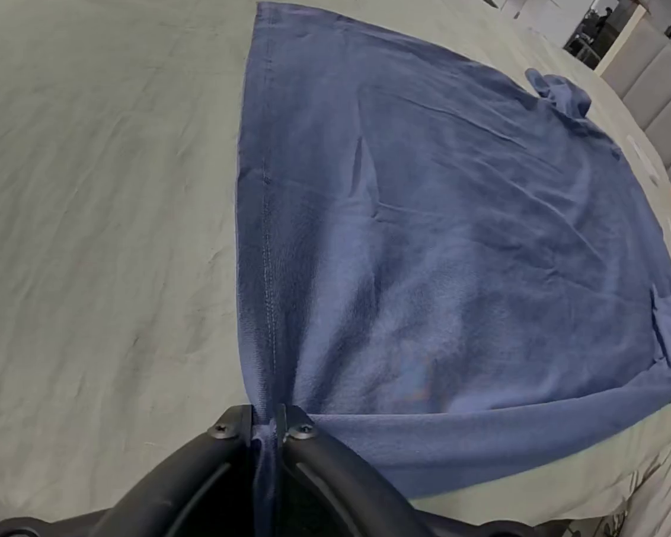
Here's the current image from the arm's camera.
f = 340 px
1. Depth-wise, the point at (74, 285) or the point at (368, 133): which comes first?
point at (74, 285)
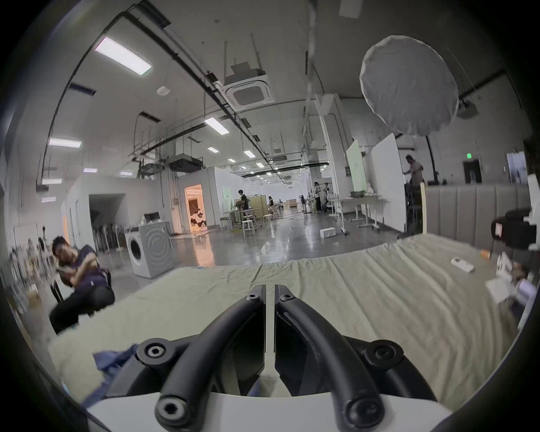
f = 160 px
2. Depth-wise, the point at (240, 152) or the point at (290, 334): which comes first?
point at (290, 334)
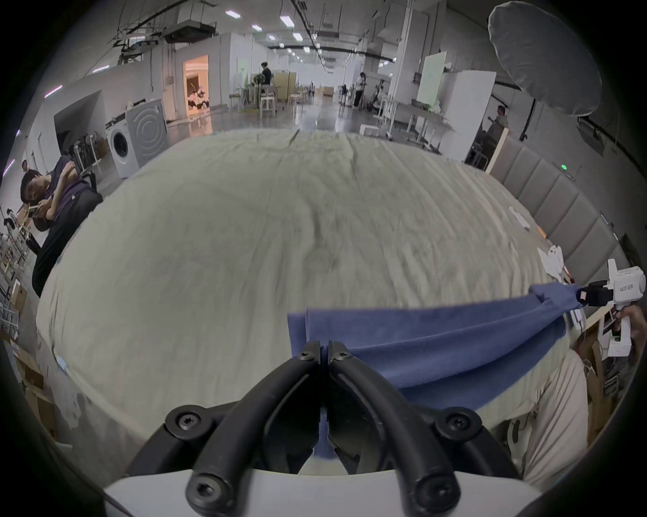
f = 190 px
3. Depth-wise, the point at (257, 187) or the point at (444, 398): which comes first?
point at (444, 398)
